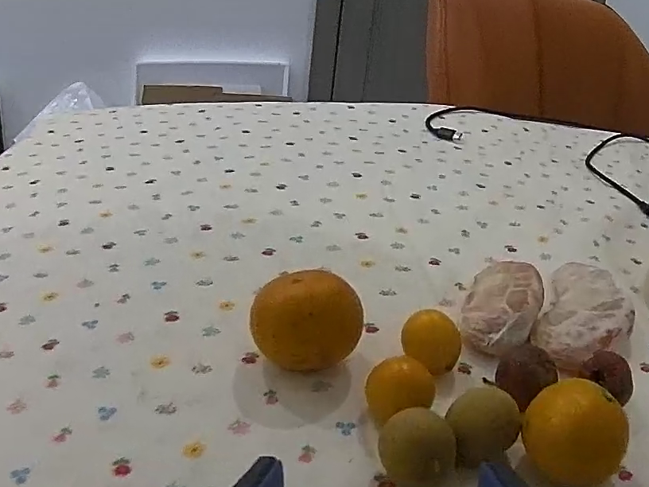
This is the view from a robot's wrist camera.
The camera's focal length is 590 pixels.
2 in of clearance, enough for the smaller brownish-green fruit at (419,442)? True or false?
true
farther from camera: the smaller brownish-green fruit at (419,442) or the big orange at (308,317)?
the big orange
Along the viewing direction, how far away is the dark brown fruit at (609,367)?
approx. 9.0 in
